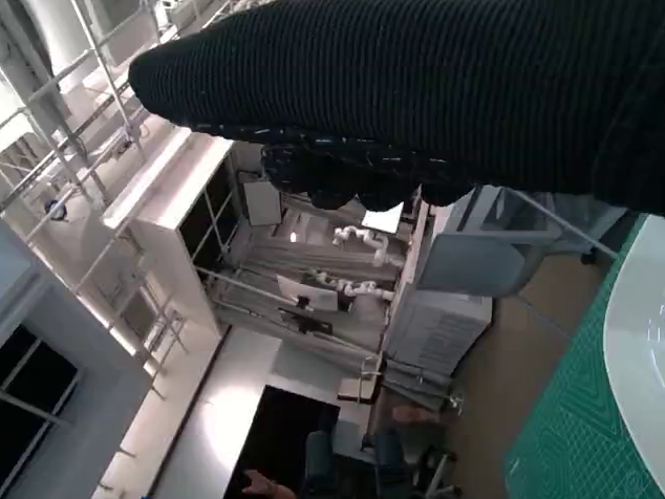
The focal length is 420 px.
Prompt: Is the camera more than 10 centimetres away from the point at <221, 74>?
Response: no

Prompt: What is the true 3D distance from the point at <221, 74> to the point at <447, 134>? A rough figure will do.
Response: 4 centimetres

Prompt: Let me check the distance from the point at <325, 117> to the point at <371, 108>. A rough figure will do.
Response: 1 centimetre

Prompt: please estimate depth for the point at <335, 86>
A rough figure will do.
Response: 7 centimetres

